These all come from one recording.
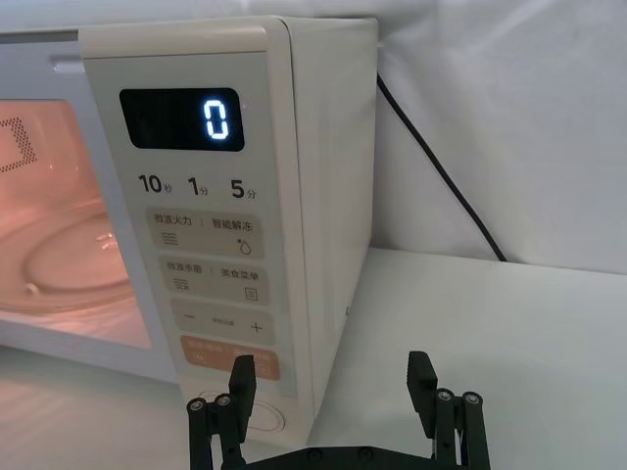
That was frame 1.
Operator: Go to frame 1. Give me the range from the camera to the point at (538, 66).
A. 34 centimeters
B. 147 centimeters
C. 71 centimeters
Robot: A
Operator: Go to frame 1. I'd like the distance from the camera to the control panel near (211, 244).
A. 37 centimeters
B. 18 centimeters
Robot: B
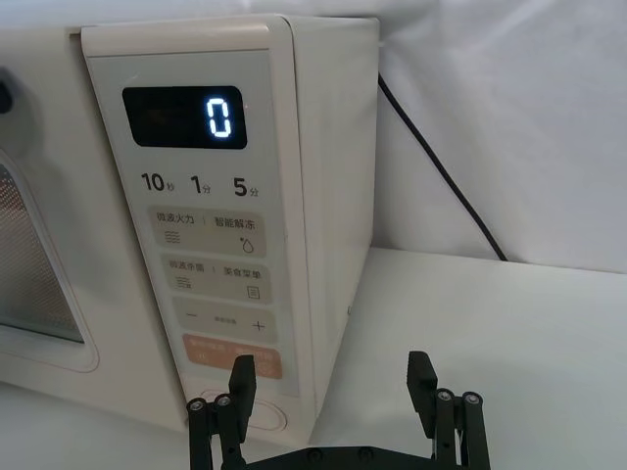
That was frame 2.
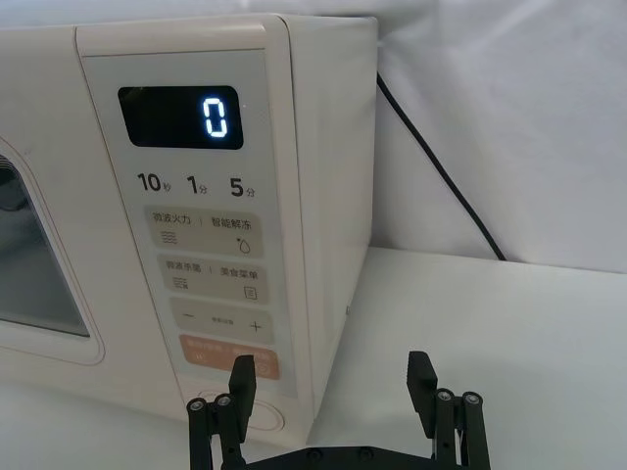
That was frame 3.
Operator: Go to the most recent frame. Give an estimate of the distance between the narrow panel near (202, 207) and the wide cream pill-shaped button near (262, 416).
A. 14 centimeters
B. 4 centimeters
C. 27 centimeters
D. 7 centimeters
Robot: A
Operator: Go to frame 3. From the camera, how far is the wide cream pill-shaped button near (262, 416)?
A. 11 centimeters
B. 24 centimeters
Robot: B
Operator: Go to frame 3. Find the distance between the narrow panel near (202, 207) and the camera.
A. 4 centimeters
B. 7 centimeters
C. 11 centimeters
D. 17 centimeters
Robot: D
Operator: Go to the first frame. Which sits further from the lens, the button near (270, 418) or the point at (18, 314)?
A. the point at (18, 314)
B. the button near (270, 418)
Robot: A
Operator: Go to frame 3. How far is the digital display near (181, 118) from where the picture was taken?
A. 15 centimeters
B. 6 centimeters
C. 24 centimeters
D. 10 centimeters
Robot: A
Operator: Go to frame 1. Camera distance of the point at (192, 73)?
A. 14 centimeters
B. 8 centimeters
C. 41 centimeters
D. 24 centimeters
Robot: A
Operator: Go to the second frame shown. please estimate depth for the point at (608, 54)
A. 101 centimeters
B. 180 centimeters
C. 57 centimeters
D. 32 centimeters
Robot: D
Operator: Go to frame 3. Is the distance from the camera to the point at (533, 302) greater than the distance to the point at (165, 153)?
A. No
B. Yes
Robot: B
